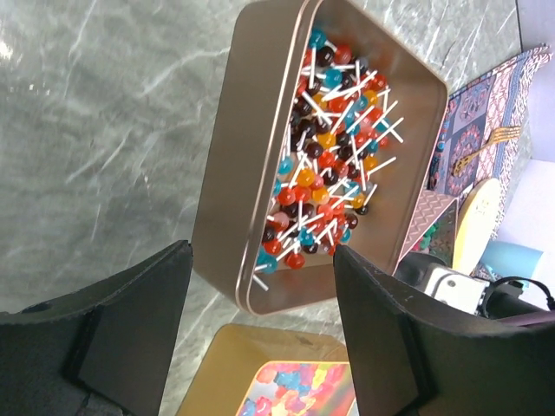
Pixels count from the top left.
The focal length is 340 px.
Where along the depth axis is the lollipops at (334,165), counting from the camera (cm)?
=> ~29.1 cm
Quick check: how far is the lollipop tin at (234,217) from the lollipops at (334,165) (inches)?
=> ~5.2 in
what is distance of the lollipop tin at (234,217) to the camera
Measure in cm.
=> ~18.8 cm
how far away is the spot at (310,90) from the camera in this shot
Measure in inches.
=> ~9.2 in
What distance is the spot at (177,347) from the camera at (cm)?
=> ~24.0 cm
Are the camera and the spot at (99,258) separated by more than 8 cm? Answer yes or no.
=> Yes
